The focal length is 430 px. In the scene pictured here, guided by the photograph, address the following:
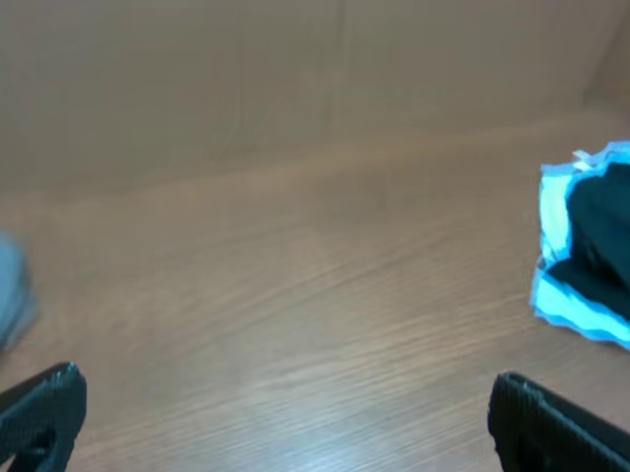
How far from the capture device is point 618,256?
560 mm

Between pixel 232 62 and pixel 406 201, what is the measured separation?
0.32m

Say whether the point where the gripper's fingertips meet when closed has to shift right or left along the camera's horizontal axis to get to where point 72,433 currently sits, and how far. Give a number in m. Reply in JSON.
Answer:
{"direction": "left", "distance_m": 0.046}

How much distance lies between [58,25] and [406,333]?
1.682 feet

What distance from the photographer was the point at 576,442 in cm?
7.0

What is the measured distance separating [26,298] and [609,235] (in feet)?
2.37

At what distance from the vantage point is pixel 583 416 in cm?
7.3

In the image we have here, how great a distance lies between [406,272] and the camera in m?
0.52

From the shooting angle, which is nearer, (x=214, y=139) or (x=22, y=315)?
(x=22, y=315)

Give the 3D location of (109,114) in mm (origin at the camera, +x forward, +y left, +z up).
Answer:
(543, 270, 160)

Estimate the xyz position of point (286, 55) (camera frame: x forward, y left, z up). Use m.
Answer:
(0.602, 0.041, 0.256)

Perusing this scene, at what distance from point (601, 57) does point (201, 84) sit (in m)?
0.82

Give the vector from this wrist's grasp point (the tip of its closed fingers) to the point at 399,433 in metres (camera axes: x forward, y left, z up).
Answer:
(0.272, -0.078, -0.135)

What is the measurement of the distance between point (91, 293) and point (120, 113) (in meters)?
0.24

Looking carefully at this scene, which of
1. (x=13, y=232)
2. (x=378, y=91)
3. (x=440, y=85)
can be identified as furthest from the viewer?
(x=440, y=85)

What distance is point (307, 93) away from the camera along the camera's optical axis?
2.142 ft

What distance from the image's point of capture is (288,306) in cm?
46.5

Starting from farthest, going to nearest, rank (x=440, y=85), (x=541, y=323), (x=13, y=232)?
(x=440, y=85) → (x=13, y=232) → (x=541, y=323)

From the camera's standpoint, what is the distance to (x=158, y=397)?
1.214ft

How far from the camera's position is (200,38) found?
21.11 inches

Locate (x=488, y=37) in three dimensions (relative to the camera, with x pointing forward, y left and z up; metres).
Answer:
(0.740, -0.295, 0.339)

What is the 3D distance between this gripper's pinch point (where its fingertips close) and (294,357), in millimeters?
333

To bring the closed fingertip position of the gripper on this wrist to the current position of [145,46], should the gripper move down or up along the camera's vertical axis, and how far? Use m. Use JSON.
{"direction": "up", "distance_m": 0.269}

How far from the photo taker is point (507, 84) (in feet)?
2.71

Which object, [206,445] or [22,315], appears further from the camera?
[22,315]

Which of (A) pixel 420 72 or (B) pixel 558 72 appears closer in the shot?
(A) pixel 420 72

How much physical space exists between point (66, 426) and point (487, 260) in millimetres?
537
